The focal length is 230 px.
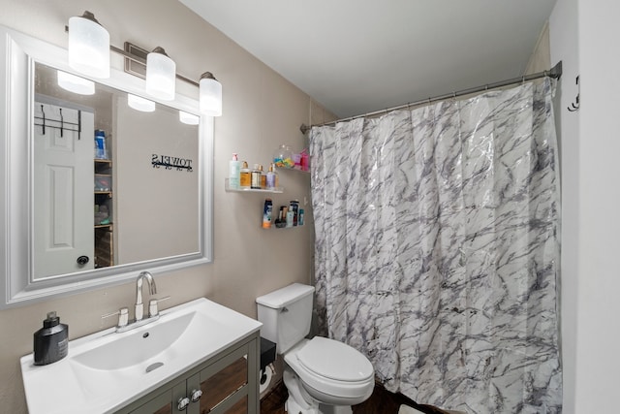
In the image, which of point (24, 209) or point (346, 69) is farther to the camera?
point (346, 69)

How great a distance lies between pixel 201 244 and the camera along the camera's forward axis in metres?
1.26

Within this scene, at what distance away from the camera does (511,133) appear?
4.15 ft

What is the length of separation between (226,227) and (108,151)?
66 centimetres

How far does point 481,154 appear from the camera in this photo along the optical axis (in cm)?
132

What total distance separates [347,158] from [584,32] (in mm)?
1271

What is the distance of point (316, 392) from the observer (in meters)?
1.30

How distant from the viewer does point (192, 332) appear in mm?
1065

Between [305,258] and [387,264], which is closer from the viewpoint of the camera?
[387,264]

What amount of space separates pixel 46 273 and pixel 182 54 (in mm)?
1122

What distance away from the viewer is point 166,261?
1.11m

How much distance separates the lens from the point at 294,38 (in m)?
1.40

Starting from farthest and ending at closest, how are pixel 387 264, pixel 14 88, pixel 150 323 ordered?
pixel 387 264 → pixel 150 323 → pixel 14 88

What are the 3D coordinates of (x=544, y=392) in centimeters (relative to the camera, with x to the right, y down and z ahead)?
(125, 99, 121)

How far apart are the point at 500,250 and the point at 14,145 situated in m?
2.17

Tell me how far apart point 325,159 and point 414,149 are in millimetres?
675

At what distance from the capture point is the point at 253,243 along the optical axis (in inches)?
61.5

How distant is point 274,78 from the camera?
1.72 m

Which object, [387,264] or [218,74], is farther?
[387,264]

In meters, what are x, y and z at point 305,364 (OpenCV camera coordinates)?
(-0.03, 0.96, 1.39)

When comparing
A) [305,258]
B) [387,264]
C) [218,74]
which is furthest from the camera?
[305,258]

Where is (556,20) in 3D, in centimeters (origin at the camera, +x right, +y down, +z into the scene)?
(125, -94, 114)

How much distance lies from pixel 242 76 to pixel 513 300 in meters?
2.10
